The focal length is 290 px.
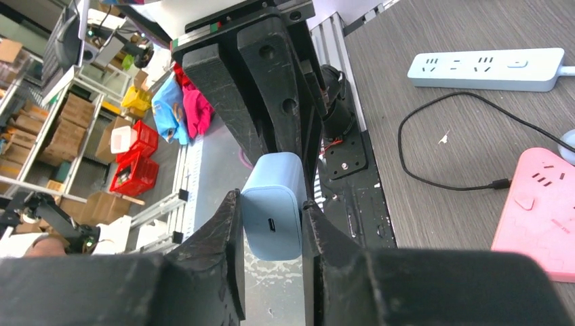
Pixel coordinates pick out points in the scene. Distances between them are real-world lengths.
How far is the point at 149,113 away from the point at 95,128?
73.6 cm

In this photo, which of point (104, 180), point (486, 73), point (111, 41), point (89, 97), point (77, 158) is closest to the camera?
point (486, 73)

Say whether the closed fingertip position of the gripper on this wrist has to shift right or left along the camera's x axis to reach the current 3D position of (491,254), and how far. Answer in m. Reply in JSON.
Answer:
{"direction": "right", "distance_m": 0.027}

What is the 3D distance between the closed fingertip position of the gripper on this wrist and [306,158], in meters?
0.044

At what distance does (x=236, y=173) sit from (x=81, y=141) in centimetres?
368.1

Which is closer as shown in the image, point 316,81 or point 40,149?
point 316,81

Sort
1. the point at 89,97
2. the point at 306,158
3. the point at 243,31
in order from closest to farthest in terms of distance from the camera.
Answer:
the point at 243,31 → the point at 306,158 → the point at 89,97

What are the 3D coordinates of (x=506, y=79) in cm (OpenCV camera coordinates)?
(27.0, -10.6, 35.2)

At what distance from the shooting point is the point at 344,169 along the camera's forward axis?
48.1 centimetres

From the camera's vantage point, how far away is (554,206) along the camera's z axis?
27.2 centimetres

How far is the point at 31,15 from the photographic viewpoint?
3.437 meters

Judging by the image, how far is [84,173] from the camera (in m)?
3.504

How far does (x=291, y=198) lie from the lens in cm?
13.0

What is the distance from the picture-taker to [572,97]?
1.070 ft

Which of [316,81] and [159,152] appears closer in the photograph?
[316,81]

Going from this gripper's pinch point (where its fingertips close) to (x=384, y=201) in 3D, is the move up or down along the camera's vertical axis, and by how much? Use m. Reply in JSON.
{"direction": "down", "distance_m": 0.032}

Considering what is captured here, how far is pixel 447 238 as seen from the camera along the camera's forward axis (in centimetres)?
35.3

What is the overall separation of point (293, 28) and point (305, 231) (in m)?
0.109

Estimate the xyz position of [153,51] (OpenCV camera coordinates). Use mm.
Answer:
(-571, -502, 1276)

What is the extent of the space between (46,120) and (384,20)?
13.141 ft

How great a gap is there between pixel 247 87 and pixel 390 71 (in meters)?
0.420

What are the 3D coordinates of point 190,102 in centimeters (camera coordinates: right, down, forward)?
(-26.3, -17.9, 82.2)

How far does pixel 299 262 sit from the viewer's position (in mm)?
472

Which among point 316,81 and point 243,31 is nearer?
point 243,31

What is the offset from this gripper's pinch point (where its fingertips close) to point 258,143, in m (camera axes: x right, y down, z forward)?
(-0.012, -0.031, 0.022)

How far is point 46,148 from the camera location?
3.179 m

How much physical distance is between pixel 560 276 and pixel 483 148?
0.164 metres
